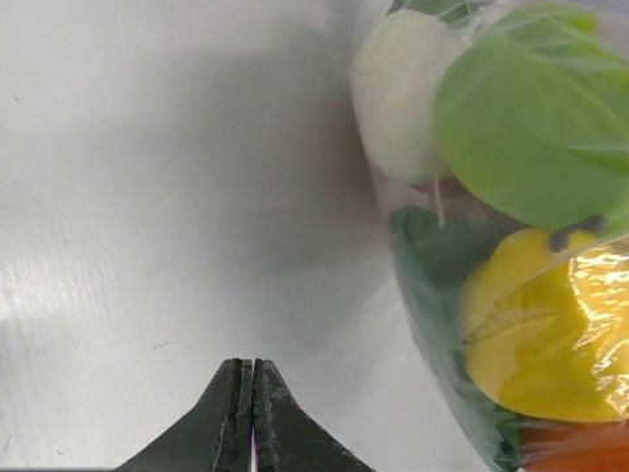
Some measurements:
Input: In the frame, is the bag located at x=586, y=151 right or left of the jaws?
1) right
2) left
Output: 1
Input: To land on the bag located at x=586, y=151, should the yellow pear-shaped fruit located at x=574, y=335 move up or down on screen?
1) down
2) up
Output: 2
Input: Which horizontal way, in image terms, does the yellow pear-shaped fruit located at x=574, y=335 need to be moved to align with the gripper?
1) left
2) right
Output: 1
